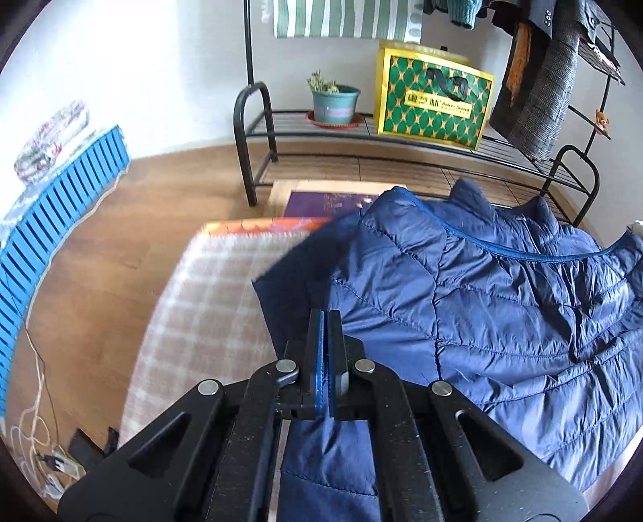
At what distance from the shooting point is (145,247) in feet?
2.253

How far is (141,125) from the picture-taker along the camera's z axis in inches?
40.56

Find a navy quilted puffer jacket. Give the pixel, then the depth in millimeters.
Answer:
(482, 305), 175 millimeters

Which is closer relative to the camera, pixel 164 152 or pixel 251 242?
pixel 251 242

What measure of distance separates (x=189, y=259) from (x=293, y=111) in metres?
0.719

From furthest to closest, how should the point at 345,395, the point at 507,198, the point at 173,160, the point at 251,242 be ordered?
the point at 173,160, the point at 507,198, the point at 251,242, the point at 345,395

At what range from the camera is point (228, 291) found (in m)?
0.245

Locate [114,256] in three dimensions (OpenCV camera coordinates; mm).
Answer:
(-748, 12, 657)

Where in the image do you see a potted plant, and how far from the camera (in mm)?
(336, 102), 613 mm

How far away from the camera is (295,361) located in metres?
0.078

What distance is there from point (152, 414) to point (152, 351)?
70mm

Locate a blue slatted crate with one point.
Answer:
(52,225)

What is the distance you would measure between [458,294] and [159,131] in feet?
5.177

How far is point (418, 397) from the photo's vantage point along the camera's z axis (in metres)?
0.062

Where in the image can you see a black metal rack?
(257, 132)

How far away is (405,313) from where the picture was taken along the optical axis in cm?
16.2

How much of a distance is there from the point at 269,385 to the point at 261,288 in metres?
0.163

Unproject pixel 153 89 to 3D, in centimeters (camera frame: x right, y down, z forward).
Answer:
(-91.6, -88.7, 87.5)

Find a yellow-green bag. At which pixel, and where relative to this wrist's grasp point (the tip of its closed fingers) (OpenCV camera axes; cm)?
(434, 102), offset (30.4, -44.7, 40.2)

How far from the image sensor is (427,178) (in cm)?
85.9

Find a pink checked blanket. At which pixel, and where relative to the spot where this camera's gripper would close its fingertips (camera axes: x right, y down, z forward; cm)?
(208, 297), offset (-12.1, 1.2, 11.1)

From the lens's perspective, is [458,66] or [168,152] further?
[168,152]

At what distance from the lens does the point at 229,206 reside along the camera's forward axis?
0.818 m
